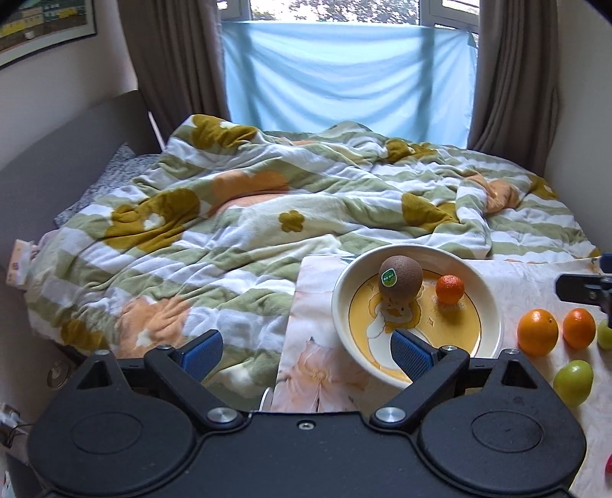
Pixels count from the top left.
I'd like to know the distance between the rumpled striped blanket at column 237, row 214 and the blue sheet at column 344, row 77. 98.8 centimeters
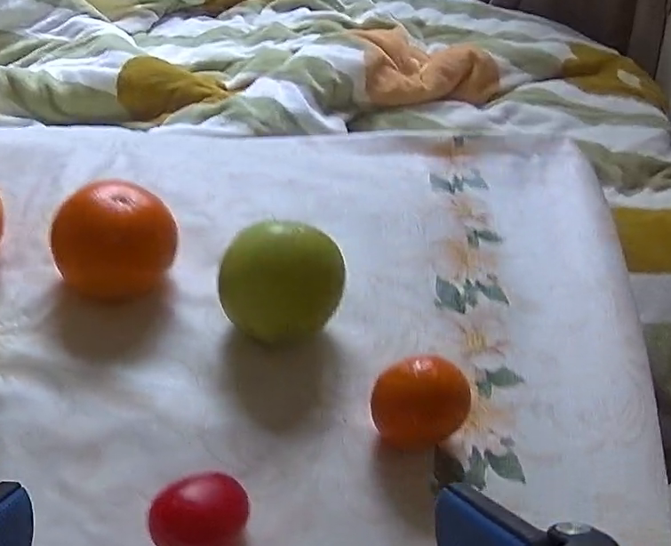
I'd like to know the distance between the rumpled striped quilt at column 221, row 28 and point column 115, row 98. 32.5 centimeters
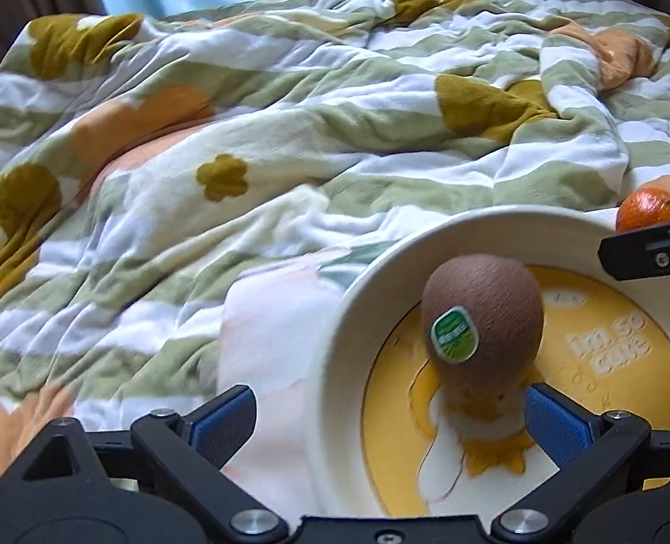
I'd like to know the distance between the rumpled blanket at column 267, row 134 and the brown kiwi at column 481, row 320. 46.5 centimeters
